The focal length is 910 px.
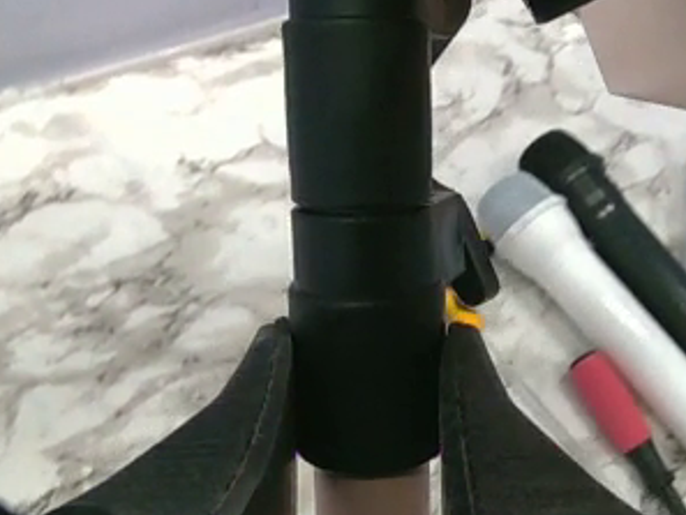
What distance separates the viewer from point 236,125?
567mm

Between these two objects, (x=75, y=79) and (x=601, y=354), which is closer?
(x=601, y=354)

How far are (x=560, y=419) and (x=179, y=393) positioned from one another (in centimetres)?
20.0

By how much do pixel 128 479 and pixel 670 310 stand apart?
0.46 meters

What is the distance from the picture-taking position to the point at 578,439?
0.48 m

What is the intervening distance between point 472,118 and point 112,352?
0.28 metres

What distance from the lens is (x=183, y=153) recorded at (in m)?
0.55

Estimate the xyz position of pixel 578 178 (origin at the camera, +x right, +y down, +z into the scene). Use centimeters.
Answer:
(14.0, -4.7, 52.7)

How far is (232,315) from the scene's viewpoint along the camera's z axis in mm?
490

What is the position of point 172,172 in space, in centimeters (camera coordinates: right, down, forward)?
(-9.9, -5.0, 53.9)

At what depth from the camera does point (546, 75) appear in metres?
0.64

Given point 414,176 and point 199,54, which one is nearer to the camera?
point 414,176

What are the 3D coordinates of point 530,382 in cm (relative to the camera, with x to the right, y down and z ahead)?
(10.3, 6.8, 49.2)

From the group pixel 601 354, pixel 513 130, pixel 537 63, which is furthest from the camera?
pixel 537 63

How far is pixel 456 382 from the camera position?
4.52 inches

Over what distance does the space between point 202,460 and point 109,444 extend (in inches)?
14.48

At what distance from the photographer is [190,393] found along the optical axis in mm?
461

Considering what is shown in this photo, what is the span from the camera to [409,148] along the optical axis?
0.13 metres

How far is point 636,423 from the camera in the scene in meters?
0.47

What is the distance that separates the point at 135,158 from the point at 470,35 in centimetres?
26.3

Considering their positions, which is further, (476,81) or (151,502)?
(476,81)

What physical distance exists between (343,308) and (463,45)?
547 millimetres

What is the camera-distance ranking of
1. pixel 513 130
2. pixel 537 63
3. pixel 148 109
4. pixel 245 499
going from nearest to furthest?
1. pixel 245 499
2. pixel 148 109
3. pixel 513 130
4. pixel 537 63
